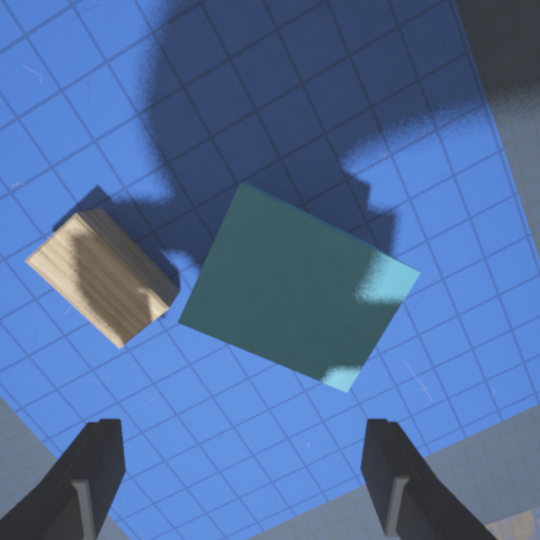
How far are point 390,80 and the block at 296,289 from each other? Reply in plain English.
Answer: The distance is about 10.3 cm.
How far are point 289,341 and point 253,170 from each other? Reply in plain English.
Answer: The distance is about 7.9 cm.
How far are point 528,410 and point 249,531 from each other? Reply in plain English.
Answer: The distance is about 17.8 cm.
